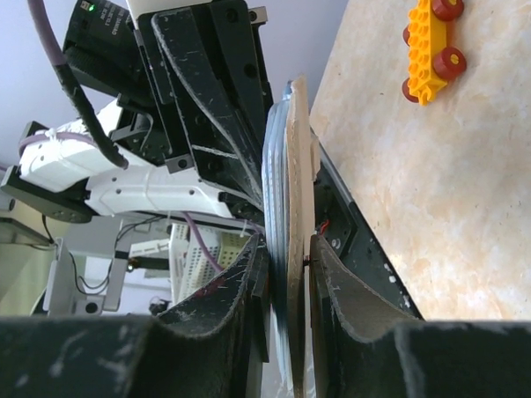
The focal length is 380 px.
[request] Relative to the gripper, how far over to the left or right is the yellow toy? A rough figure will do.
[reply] My estimate is 12 centimeters right.
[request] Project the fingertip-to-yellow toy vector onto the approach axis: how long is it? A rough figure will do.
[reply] Roughly 22 centimeters.
